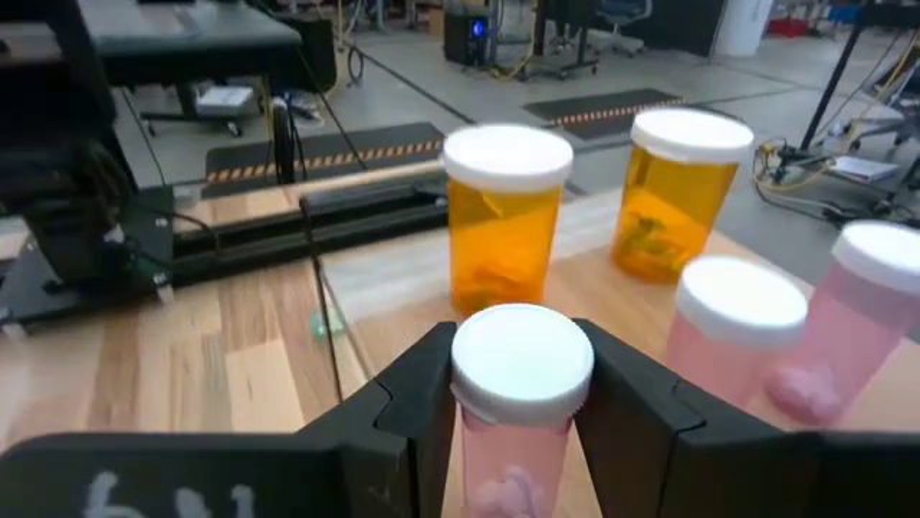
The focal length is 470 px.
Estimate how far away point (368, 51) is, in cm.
496.4
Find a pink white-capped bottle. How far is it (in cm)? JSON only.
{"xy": [742, 307], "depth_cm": 10.1}
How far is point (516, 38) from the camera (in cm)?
467.8
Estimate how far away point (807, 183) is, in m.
2.578
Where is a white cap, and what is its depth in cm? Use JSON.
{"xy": [522, 353], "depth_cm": 8.4}
